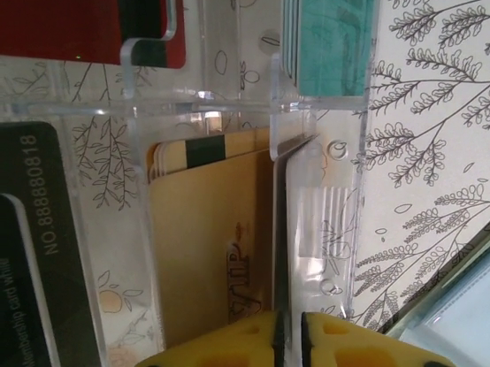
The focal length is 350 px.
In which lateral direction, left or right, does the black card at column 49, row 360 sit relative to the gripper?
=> left
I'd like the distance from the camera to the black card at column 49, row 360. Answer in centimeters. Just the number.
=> 8.0
